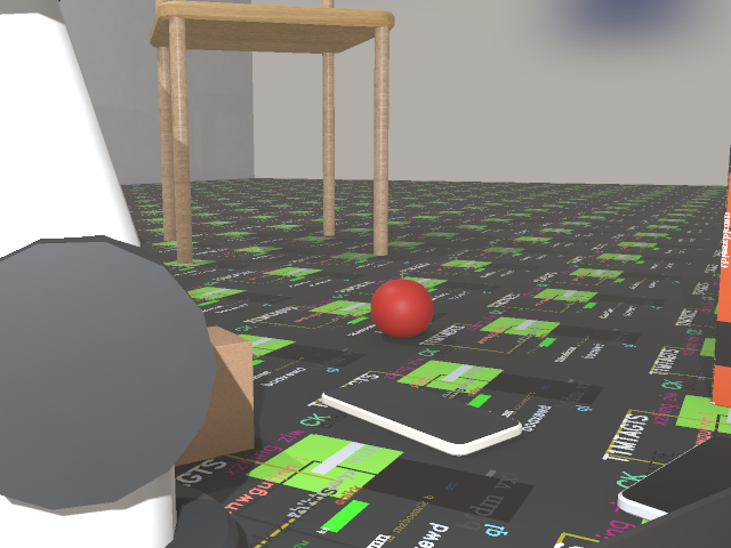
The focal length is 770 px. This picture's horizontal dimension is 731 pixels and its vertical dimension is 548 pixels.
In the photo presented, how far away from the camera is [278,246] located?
1660mm

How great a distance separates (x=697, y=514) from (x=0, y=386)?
247 mm

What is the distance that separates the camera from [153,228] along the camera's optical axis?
2.027 meters

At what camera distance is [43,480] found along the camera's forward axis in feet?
0.888

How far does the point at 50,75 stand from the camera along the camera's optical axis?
276 millimetres

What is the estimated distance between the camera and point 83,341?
26.9 cm

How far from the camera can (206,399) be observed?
28.7cm

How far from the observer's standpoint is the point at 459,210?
2.668 metres

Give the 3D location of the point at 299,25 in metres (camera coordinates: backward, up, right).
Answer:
(-1.416, 0.457, -0.121)

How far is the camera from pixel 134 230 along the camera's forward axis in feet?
1.016

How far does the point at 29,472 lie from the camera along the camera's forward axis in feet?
0.881

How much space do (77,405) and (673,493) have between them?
0.336m

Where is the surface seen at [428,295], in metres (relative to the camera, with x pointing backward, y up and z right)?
(-0.831, -0.023, 0.068)

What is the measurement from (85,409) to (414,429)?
0.308m

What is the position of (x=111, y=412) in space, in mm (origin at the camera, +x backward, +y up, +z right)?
(-276, -50, -92)
